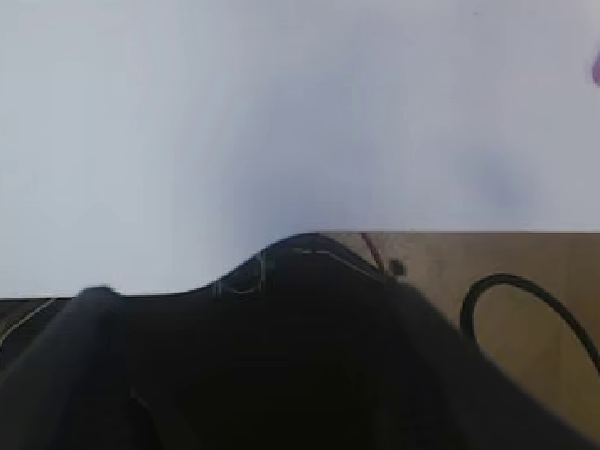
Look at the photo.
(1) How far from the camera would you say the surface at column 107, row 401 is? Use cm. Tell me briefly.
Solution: Roughly 10.7 cm from the viewpoint.
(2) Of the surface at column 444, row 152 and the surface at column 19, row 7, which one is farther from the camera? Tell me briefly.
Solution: The surface at column 444, row 152 is the farther one.
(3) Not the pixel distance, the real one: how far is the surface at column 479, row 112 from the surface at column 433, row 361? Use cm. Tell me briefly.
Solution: I'd say 30.4 cm.
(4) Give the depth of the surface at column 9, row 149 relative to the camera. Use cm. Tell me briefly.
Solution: That's 31.0 cm.
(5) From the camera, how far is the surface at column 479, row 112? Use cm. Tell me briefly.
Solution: Roughly 38.7 cm from the viewpoint.
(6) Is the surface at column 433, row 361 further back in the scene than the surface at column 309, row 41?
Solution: nope
